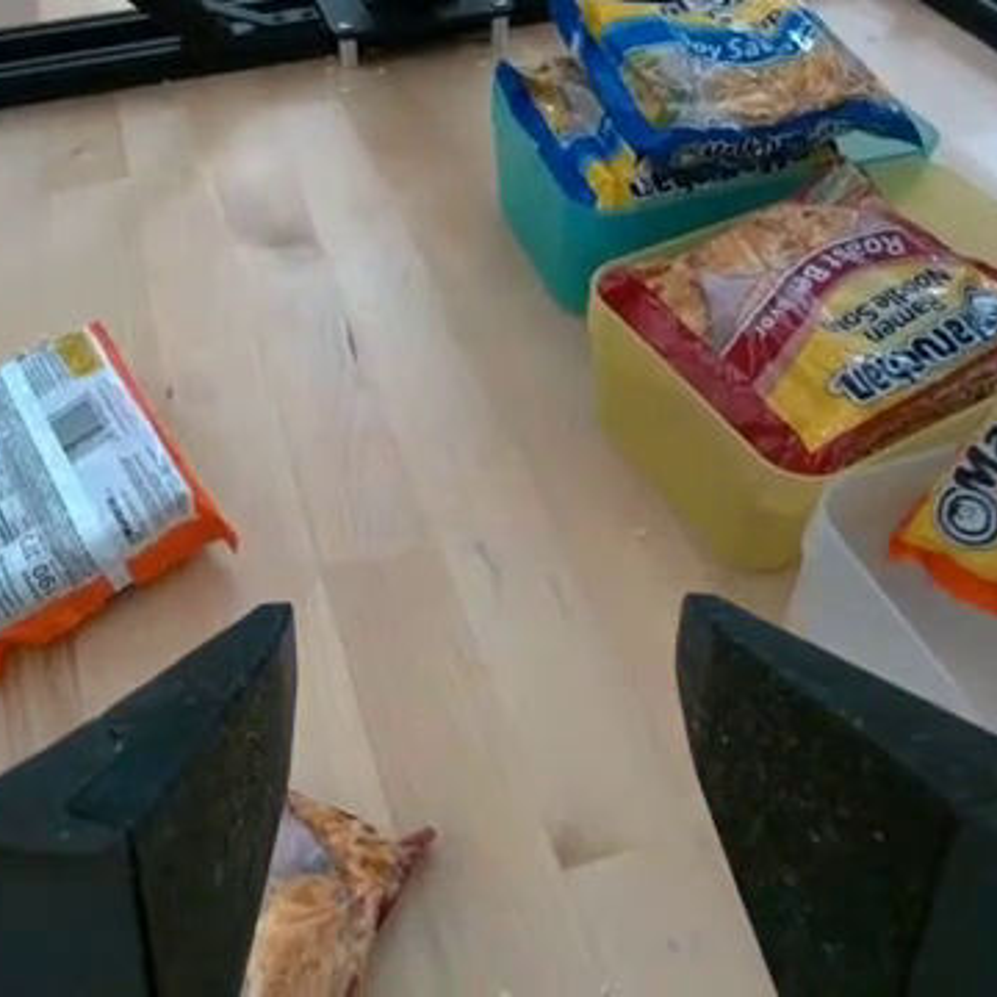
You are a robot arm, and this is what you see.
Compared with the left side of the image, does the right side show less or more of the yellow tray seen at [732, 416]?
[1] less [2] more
[2]
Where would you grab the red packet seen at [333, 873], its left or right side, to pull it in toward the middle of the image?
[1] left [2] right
[2]
